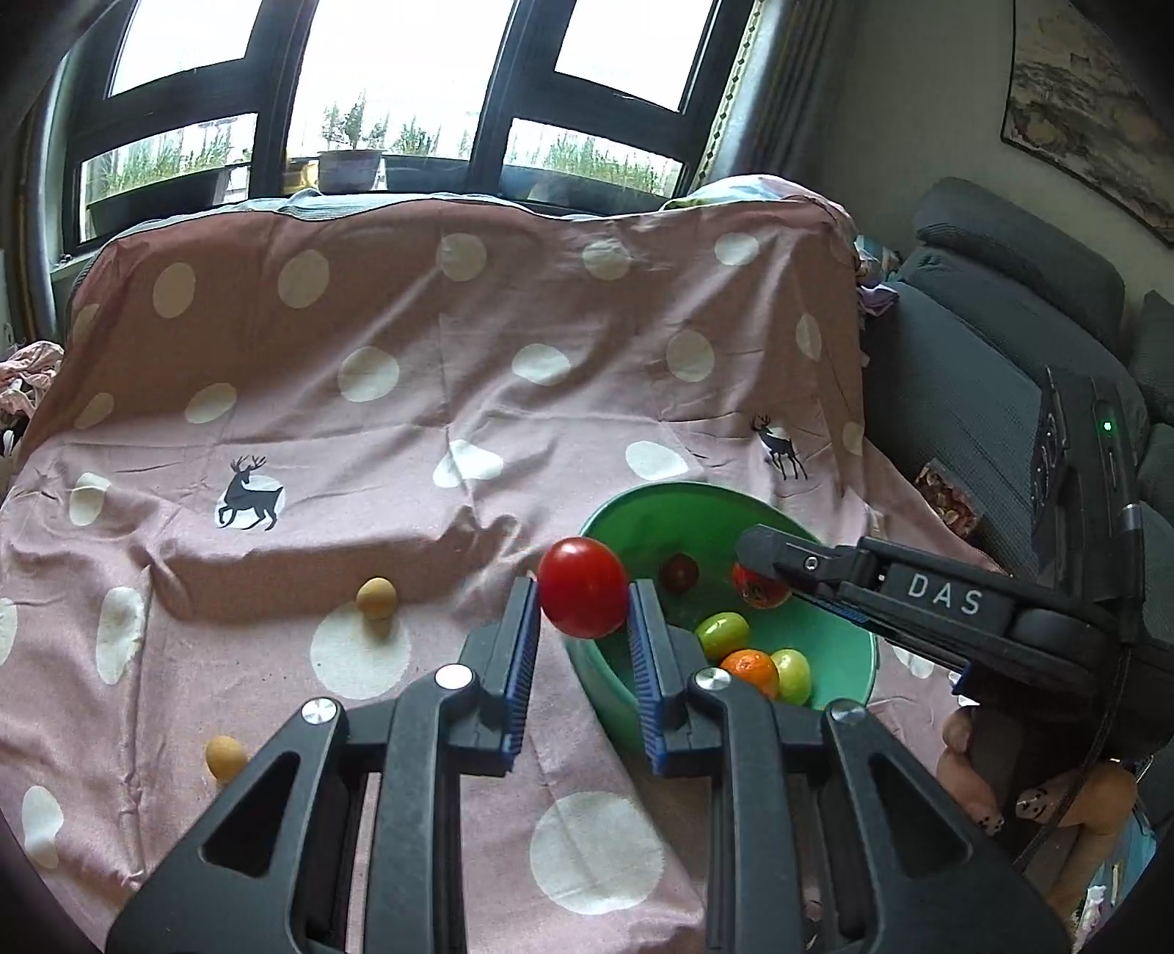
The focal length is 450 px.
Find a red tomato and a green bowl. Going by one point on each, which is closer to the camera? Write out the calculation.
Red tomato: at (584, 588), depth ≈ 11.3 cm
Green bowl: at (844, 646), depth ≈ 25.5 cm
Depths: 11.3 < 25.5
Closer to the camera: red tomato
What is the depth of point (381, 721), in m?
0.069
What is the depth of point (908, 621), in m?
0.082
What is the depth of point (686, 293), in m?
0.572
